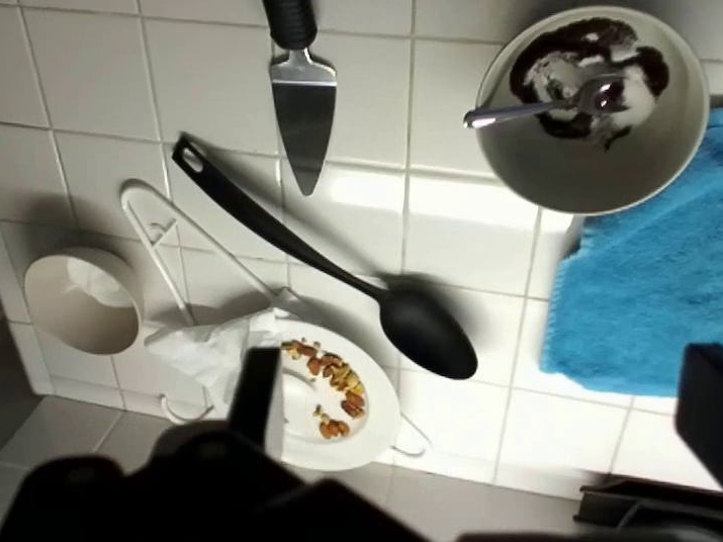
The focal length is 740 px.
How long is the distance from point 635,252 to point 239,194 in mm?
331

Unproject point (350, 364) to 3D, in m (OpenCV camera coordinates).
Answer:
(-0.011, 0.090, 0.712)

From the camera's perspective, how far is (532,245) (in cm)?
62.1

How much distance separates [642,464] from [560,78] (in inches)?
15.89

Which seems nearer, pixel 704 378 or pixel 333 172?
pixel 704 378

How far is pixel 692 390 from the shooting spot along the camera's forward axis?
15.6 centimetres

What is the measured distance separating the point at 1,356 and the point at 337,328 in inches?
20.02

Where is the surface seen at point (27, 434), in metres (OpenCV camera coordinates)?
(-0.383, 0.188, 0.840)

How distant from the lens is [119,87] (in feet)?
2.085

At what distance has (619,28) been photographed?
0.494 m

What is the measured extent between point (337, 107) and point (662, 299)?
308 mm

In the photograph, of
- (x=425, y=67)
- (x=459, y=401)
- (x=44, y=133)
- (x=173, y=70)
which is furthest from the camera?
(x=459, y=401)

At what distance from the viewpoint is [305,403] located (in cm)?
76.6

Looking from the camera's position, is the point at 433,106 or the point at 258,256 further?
the point at 258,256

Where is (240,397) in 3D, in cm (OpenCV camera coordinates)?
(-2.2, 2.3, 13.3)

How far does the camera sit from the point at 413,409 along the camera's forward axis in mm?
759

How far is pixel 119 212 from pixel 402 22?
13.23 inches

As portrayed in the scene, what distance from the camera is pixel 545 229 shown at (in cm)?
61.0

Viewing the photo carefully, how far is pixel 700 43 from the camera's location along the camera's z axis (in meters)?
0.506

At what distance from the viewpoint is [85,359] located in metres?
0.839

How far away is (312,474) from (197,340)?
200mm

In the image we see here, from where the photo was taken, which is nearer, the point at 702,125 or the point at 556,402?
the point at 702,125

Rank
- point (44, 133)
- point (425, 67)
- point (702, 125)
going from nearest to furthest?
point (702, 125), point (425, 67), point (44, 133)
